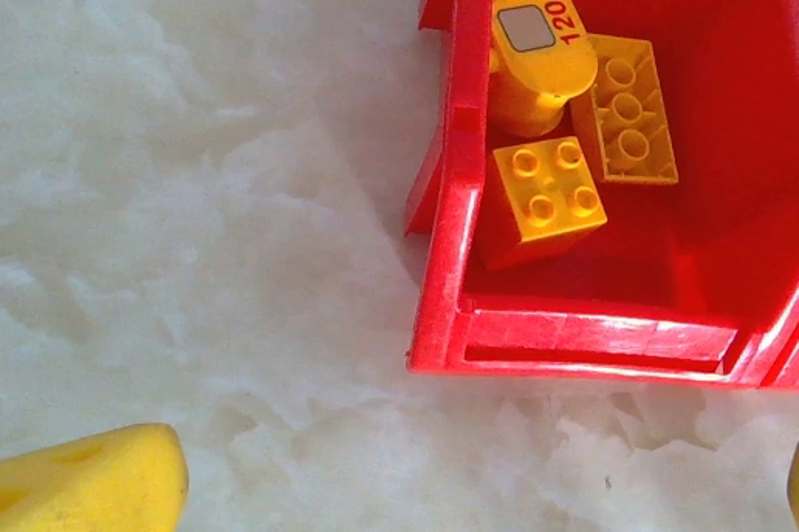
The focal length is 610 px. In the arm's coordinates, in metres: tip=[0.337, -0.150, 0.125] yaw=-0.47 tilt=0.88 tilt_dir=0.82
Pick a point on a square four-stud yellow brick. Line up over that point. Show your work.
Square four-stud yellow brick: at (548, 189)
Going straight down, the gripper lands at: (374, 468)
Offset right in the picture ≈ 0.043 m
Offset up in the picture ≈ 0.083 m
Picture right, in the arm's axes = (cos(yaw), sin(yaw)) = (cos(-0.47), sin(-0.47)) = (0.892, -0.453)
Picture up, in the arm's axes = (-sin(yaw), cos(yaw)) = (0.453, 0.892)
Move = offset right * picture right + offset up * picture up = 0.043 * (0.892, -0.453) + 0.083 * (0.453, 0.892) = (0.076, 0.055) m
Target = tip + move = (0.337, -0.150) + (0.076, 0.055) = (0.413, -0.095) m
Distance to move = sqrt(0.076^2 + 0.055^2) = 0.094 m
Already lined up (within 0.02 m)? 0.094 >= 0.02, so no
